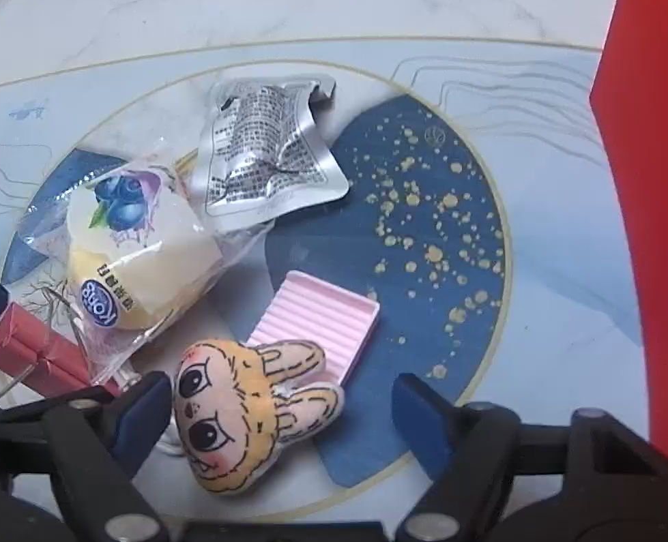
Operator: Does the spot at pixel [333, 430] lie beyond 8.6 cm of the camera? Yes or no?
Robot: yes
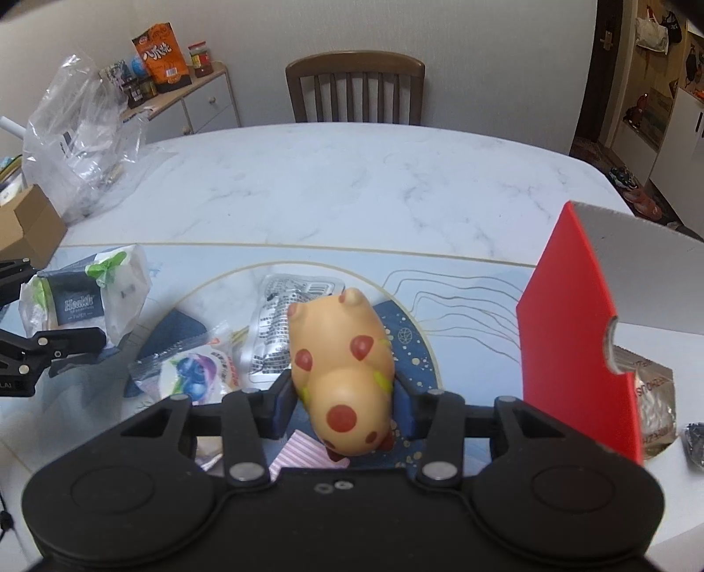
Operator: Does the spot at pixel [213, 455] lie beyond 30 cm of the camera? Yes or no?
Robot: no
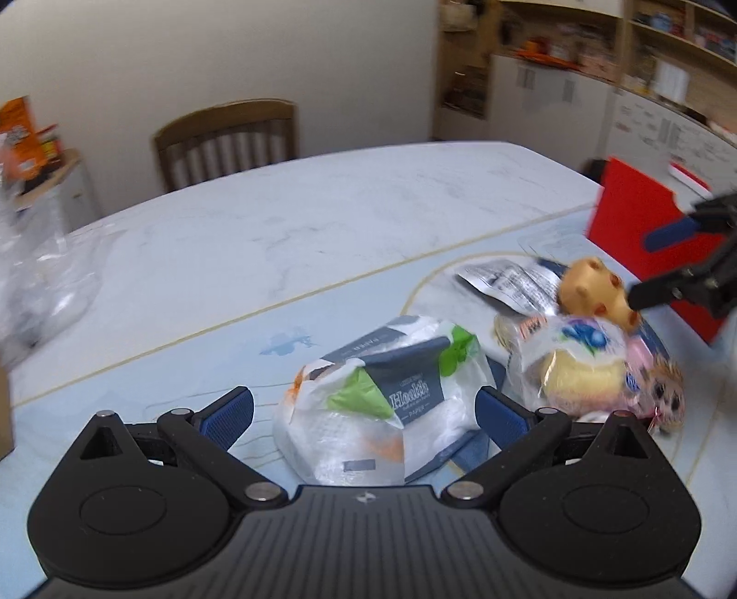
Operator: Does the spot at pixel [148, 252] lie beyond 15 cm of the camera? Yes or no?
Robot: yes
